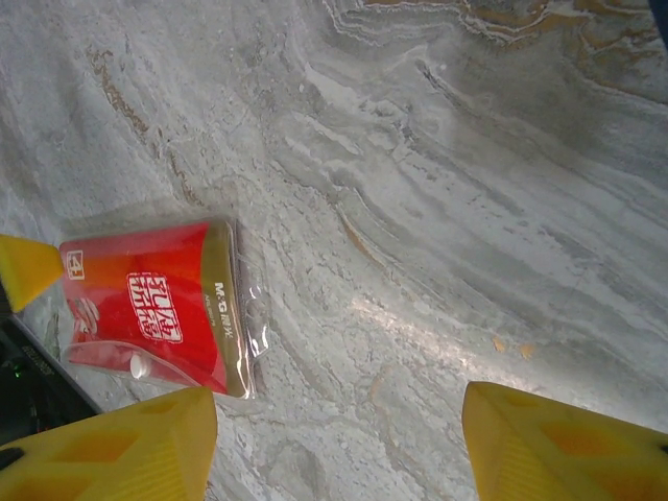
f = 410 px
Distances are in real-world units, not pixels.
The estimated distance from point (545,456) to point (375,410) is 9 centimetres.
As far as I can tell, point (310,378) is 16 centimetres from the camera.
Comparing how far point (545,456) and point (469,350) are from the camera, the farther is point (469,350).
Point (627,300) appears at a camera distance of 10 centimetres.
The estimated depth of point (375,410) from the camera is 15 centimetres.
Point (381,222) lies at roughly 14 centimetres from the camera.
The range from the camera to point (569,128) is 10 centimetres.
